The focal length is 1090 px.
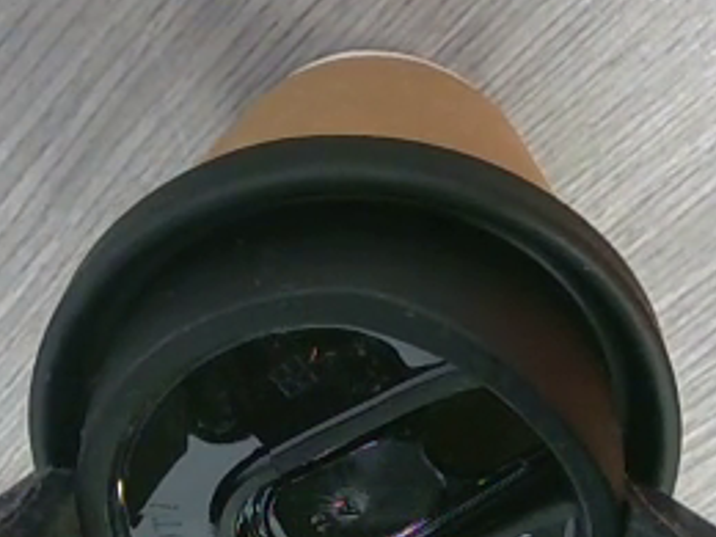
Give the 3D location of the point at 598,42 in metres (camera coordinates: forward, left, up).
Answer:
(0.212, -0.046, 0.043)

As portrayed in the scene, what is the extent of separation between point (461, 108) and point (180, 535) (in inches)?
3.35

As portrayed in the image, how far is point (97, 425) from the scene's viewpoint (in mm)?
130

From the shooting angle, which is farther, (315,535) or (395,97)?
(395,97)

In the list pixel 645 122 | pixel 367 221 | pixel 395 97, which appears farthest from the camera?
pixel 645 122

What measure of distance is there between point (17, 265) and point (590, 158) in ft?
0.414

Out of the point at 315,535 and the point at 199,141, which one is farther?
the point at 199,141

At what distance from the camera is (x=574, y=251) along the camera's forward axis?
5.13 inches

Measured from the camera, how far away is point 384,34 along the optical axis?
213mm

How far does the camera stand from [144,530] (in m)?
0.138

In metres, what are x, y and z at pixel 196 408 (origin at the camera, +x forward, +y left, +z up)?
(0.131, 0.020, -0.017)

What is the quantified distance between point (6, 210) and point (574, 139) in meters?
0.121

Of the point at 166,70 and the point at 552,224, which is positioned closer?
the point at 552,224

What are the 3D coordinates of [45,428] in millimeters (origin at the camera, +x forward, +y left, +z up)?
(142, 41, -21)

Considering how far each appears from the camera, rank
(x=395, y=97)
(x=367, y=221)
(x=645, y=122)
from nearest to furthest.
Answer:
(x=367, y=221), (x=395, y=97), (x=645, y=122)

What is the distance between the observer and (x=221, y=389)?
0.130 meters

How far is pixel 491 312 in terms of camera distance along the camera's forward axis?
4.87 inches

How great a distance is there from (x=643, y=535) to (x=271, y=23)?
130mm

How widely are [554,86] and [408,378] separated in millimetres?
105

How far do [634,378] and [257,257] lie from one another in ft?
0.168

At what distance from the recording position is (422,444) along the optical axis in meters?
0.134

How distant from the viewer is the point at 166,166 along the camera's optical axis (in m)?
0.229

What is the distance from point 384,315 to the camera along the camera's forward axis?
0.121 meters
